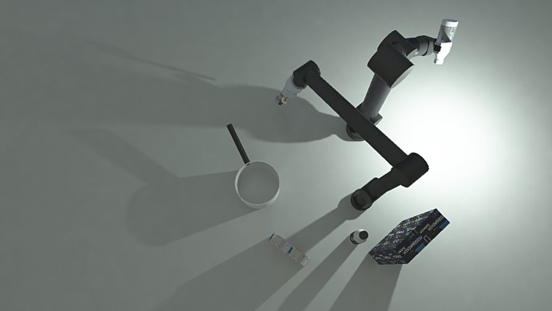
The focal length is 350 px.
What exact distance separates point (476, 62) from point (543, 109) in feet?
1.11

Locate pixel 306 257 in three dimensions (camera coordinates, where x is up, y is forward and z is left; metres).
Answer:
(-0.356, 1.237, -0.107)

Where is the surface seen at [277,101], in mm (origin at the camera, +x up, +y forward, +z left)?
(219, 1436, -6)

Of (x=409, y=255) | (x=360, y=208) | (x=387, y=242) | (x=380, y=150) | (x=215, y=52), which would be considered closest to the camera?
(x=380, y=150)

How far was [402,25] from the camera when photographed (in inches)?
64.46

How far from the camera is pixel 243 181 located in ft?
4.63

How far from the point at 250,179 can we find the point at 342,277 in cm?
50.7

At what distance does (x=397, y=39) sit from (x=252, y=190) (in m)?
0.75

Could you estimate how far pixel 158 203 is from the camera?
1.39m

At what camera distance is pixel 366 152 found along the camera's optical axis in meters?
1.45

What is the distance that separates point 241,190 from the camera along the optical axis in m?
1.40

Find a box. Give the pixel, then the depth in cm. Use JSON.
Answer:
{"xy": [409, 238], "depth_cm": 104.9}

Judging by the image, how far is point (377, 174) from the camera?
1423 mm

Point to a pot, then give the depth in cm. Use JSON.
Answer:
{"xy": [255, 179], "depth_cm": 141.4}

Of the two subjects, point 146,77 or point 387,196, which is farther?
point 146,77

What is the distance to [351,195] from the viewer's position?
1.38 meters

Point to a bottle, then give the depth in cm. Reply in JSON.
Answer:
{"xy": [445, 37], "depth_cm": 122.0}

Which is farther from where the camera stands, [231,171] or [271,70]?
[271,70]

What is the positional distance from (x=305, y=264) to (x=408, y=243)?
0.36m

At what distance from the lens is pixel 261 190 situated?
1.40 meters
